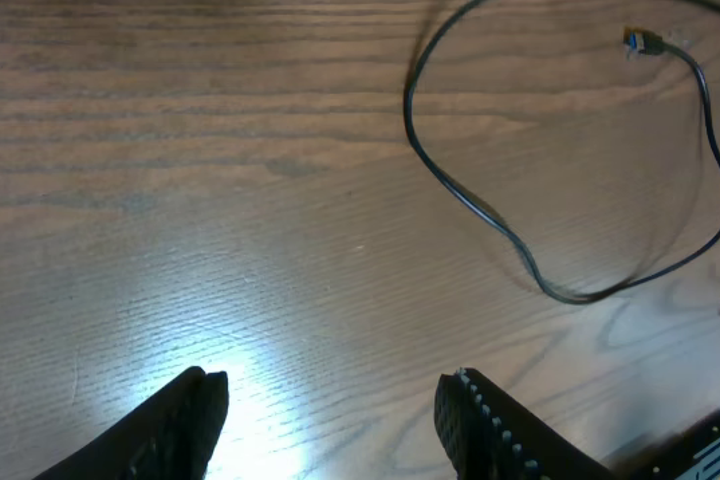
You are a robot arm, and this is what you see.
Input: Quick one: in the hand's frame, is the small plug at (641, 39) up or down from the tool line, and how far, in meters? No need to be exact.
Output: 0.06 meters up
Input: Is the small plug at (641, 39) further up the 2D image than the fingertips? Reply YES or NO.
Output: YES
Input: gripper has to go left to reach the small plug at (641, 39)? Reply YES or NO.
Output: NO
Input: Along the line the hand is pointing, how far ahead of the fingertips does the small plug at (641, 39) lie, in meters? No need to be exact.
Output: 0.32 meters
